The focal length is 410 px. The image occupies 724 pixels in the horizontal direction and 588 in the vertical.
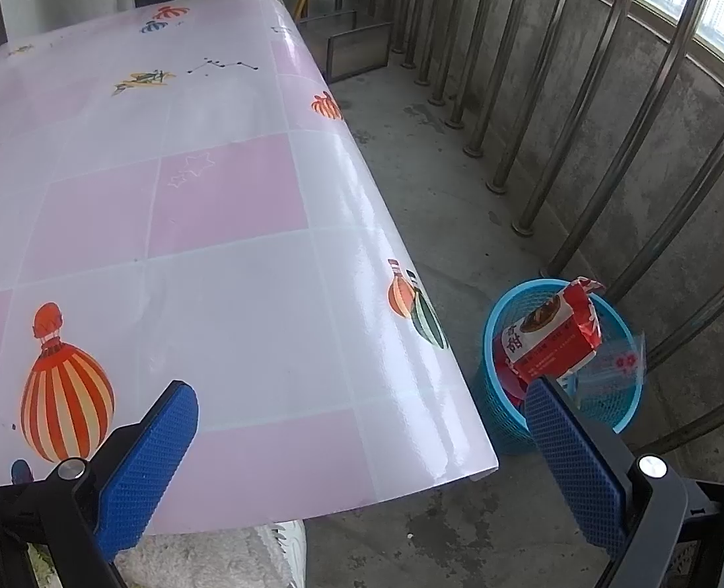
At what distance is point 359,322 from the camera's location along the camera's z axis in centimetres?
19.0

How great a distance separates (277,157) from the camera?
10.10 inches

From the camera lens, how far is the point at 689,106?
477mm

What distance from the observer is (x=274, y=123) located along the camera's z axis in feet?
0.921

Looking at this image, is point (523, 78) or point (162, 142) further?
point (523, 78)

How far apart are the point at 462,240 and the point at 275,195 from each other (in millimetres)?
703

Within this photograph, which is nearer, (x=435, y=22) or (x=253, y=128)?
(x=253, y=128)

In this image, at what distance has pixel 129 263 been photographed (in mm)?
201

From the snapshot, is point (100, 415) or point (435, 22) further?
point (435, 22)

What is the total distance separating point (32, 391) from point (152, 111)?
0.249 meters

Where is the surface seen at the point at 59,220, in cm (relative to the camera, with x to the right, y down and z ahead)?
(-20.4, -4.6, 21.4)

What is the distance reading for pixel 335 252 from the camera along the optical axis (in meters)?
0.213

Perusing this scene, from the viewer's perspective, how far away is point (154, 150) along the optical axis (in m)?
0.258

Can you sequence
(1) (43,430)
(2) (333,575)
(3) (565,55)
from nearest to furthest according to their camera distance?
(1) (43,430), (2) (333,575), (3) (565,55)

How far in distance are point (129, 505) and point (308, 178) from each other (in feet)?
0.706

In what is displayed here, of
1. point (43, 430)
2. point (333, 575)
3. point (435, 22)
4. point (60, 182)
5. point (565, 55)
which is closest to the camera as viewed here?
point (43, 430)

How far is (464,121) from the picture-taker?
1136 millimetres

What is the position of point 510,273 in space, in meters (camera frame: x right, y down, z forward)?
(0.323, -0.041, 0.838)

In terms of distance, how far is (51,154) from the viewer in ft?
0.833

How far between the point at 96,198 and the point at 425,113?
1.149 m

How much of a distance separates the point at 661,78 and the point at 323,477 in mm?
696

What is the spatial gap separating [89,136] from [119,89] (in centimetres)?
8.6

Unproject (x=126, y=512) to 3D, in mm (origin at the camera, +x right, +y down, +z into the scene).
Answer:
(-47, 45, 64)
